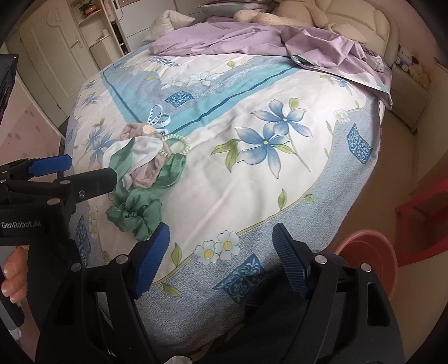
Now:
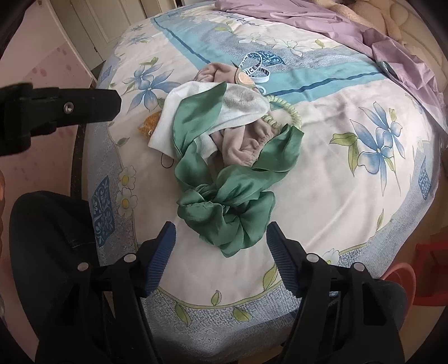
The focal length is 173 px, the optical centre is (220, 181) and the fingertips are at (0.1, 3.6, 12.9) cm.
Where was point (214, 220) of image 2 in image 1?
[122, 218]
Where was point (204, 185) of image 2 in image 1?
[123, 203]
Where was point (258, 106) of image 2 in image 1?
[151, 148]
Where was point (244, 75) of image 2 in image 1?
[147, 126]
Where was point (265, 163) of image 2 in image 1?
[159, 183]
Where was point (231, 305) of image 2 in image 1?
[159, 282]
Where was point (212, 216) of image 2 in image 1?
[121, 216]
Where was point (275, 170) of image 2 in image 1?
[162, 186]
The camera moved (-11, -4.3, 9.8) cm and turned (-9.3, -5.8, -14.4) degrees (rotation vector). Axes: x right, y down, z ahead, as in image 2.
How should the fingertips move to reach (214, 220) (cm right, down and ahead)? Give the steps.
Same point in image 1: (122, 218)
Lens distortion: too large to triangulate
Depth: about 11.7 cm
Right of the camera = (x - centre x) * depth / focal length = (214 - 220) * 11.7 / 173 = -0.4 cm
Down from the camera = (y - centre y) * depth / focal length = (220 - 181) * 11.7 / 173 = 2.6 cm
From the fingertips = (right, down, depth) - fingertips = (-0.4, 2.6, 11.7) - (0.1, 3.6, 12.9) = (-0.5, -1.0, -1.2) cm
Between the fingers? maybe
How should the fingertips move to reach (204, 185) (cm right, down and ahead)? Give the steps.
Same point in image 1: (123, 203)
Lens distortion: too large to triangulate
Depth: about 14.9 cm
Right of the camera = (x - centre x) * depth / focal length = (204 - 220) * 14.9 / 173 = -1.4 cm
Down from the camera = (y - centre y) * depth / focal length = (185 - 181) * 14.9 / 173 = 0.3 cm
From the fingertips = (right, down, depth) - fingertips = (-1.4, 0.3, 14.9) - (0.1, 3.6, 12.9) = (-1.5, -3.3, 2.0) cm
Between the fingers? no
